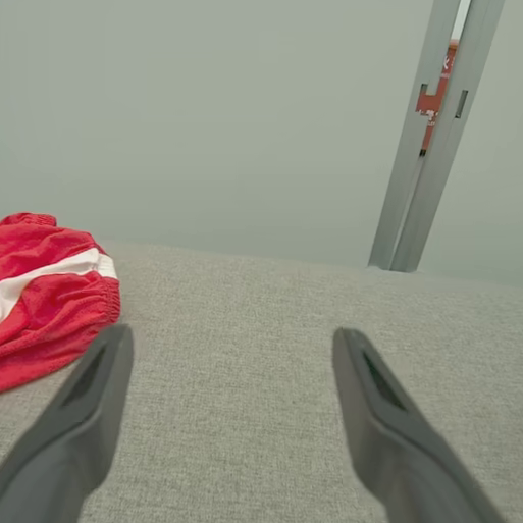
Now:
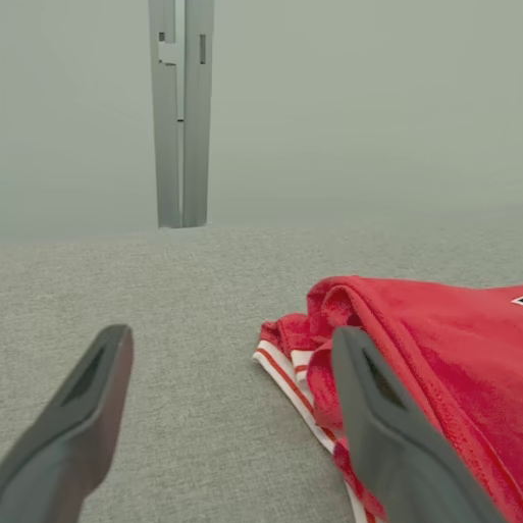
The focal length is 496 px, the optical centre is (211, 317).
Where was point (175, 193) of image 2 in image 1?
[394, 232]
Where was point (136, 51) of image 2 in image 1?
[396, 95]
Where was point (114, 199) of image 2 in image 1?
[334, 229]
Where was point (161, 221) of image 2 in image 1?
[372, 259]
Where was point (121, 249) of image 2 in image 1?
[375, 285]
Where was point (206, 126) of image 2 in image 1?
[444, 176]
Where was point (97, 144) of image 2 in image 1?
[333, 176]
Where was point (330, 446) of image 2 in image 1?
out of view
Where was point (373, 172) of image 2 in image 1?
out of view
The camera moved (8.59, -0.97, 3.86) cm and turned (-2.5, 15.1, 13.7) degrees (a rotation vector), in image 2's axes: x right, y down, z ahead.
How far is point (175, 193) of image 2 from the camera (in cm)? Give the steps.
In image 1: (394, 232)
Lens distortion: small
Corrected for the turn = (394, 232) rotated by (2.5, -15.1, -13.7) degrees = (232, 191)
Disparity in x = 232 - 175 = 57 px
Pixels from centre = 232 - 211 = 21 px
Depth = (focal length × move right - pixels from centre × move ahead) / disparity = (496 × 8.59 - 21 × 3.86) / 57 = (4260.64 - 81.06) / 57 = 4179.58 / 57 = 73.3 cm
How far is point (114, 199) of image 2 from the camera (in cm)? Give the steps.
In image 1: (334, 229)
Lens distortion: small
Corrected for the turn = (334, 229) rotated by (2.5, -15.1, -13.7) degrees = (176, 198)
Disparity in x = 176 - 114 = 62 px
Pixels from centre = 176 - 211 = -35 px
Depth = (focal length × move right - pixels from centre × move ahead) / disparity = (496 × 8.59 - (-35) × 3.86) / 62 = (4260.64 - (-135.1)) / 62 = 4395.74 / 62 = 70.9 cm
